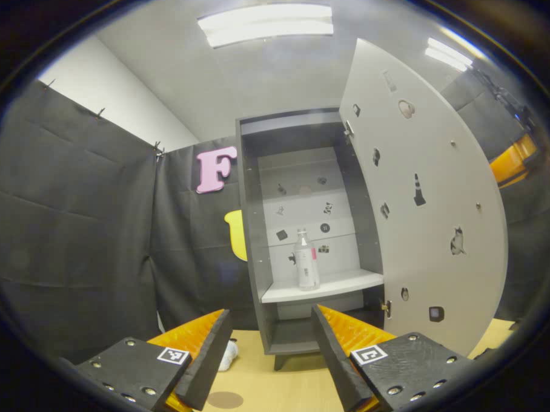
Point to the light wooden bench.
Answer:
(278, 391)

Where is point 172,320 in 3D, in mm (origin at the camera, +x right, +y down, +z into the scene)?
(-606, 767, 831)

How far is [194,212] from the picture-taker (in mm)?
1106

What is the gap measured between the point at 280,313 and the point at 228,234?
538 mm

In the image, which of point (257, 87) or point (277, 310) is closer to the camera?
point (277, 310)

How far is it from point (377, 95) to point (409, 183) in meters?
0.231

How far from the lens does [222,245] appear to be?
38.86 inches

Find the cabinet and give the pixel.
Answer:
(308,233)

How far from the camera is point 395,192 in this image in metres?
0.368

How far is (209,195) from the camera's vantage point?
3.768 ft

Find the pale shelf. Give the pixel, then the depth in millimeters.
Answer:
(326,286), 537 millimeters

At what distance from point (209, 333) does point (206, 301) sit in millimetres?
972

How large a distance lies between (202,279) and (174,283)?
19.3 centimetres

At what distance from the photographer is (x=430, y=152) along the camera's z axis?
22.4 cm

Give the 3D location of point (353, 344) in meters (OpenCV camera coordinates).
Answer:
(0.046, 0.090, 0.077)

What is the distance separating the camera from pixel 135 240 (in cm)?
91.2

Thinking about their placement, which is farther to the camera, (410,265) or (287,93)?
(287,93)

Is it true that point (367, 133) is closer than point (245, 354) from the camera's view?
Yes

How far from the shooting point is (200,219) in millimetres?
1075

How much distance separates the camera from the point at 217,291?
0.892m
